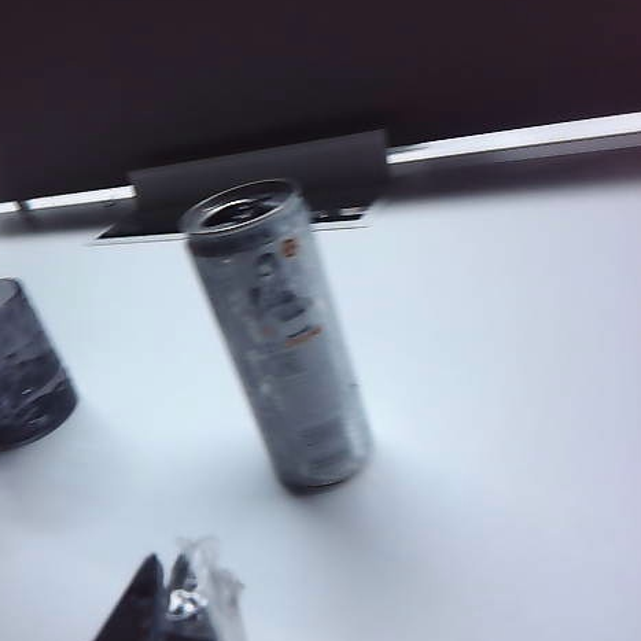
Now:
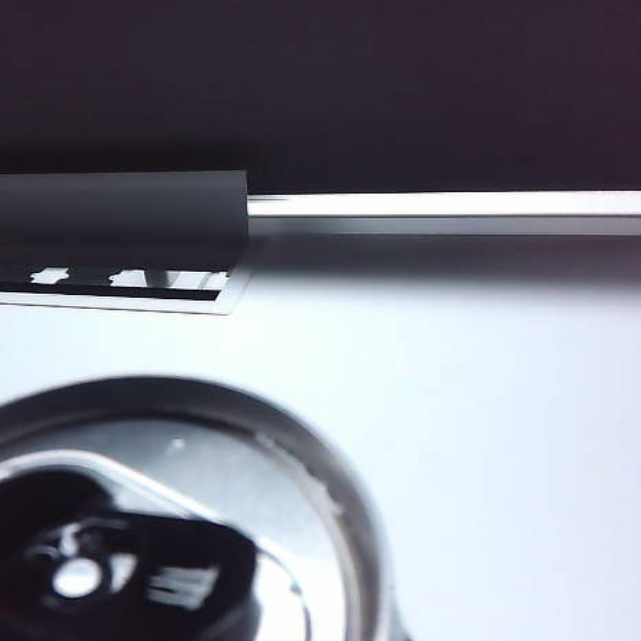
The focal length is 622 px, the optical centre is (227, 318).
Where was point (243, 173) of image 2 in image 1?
[382, 131]
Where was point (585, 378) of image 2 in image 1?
[594, 237]
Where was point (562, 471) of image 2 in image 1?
[548, 285]
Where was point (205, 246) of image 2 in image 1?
[358, 188]
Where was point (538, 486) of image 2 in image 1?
[529, 293]
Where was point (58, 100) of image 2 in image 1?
[255, 101]
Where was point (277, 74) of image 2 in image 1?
[399, 59]
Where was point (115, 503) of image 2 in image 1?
hidden
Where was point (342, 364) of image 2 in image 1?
[433, 246]
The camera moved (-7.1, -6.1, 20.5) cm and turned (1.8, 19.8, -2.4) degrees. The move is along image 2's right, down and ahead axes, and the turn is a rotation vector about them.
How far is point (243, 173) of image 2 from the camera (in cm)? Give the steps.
In image 1: (382, 131)
Lens distortion: small
With the camera's turn undone = (382, 131) rotated by (-1.8, -19.8, 2.4) degrees = (170, 159)
Parallax in x = 170 − 243 = -73 px
Pixels from centre = 170 − 227 = -57 px
Depth = (focal length × move right − pixels from centre × move ahead) / parallax = (622 × (-7.1) − (-57) × 20.5) / (-73) = (-4416.2 − (-1168.5)) / (-73) = -3247.7 / (-73) = 44.5 cm
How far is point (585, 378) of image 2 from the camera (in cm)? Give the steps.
In image 1: (594, 237)
Lens distortion: small
With the camera's turn undone = (594, 237) rotated by (-1.8, -19.8, 2.4) degrees = (347, 275)
Parallax in x = 347 − 585 = -238 px
Pixels from centre = 347 − 227 = 120 px
Depth = (focal length × move right − pixels from centre × move ahead) / parallax = (622 × (-7.1) − 120 × 20.5) / (-238) = (-4416.2 − 2460) / (-238) = -6876.2 / (-238) = 28.9 cm
